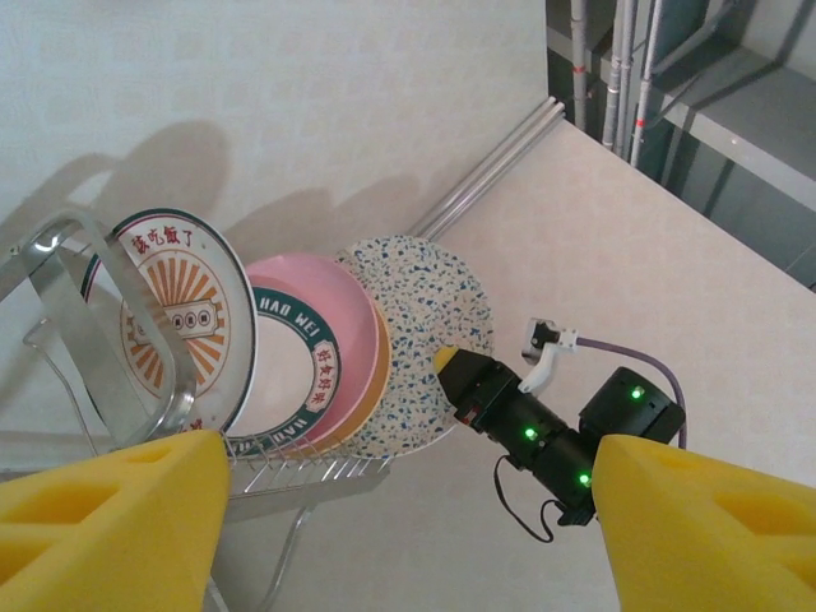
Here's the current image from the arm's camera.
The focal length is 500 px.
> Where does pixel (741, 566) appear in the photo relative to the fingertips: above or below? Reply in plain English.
In the photo, pixel (741, 566) is below the fingertips.
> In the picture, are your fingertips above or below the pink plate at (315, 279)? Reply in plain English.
In the picture, the fingertips are below the pink plate at (315, 279).
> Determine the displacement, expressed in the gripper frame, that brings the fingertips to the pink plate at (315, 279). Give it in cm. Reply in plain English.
Go 10.0 cm left, 15.6 cm down and 38.3 cm forward.
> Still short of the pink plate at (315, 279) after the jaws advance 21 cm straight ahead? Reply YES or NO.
YES
